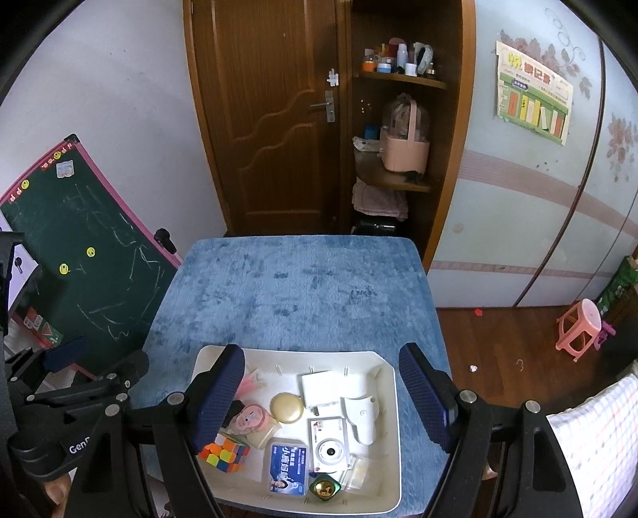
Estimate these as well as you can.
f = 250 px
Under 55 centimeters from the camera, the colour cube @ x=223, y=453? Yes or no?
Yes
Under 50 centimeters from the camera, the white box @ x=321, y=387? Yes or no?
Yes
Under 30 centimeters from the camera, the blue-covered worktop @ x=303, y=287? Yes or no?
No
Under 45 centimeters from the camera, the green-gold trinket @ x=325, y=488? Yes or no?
Yes
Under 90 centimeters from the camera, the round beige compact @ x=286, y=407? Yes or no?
Yes
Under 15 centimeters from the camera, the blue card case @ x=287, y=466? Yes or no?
No
